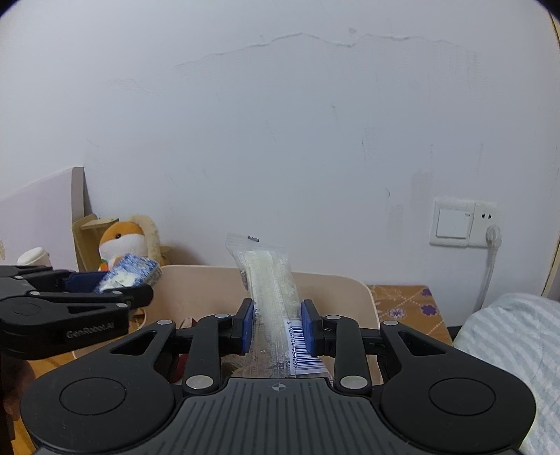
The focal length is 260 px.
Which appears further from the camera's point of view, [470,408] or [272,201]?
[272,201]

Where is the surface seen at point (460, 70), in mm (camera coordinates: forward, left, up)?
(291, -315, 302)

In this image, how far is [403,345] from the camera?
0.237 feet

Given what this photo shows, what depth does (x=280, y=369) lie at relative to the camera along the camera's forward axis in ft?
0.368

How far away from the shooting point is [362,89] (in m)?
0.354

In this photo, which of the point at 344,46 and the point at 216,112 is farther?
the point at 216,112

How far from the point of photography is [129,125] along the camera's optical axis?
45.2cm

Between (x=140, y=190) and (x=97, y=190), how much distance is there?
158 mm

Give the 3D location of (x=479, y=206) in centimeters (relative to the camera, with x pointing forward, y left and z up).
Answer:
(37.8, -37.6, 7.2)

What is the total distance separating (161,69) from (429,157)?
52.9cm

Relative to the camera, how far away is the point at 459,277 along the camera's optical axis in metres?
0.443

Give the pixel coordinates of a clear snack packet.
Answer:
[270, 280]

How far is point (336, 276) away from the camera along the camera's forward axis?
300 millimetres

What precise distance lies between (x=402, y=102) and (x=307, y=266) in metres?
0.349

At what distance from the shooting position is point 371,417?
1.75 inches

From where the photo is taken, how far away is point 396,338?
77 millimetres

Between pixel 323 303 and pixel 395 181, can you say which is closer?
pixel 323 303

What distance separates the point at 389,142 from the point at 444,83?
0.523 feet
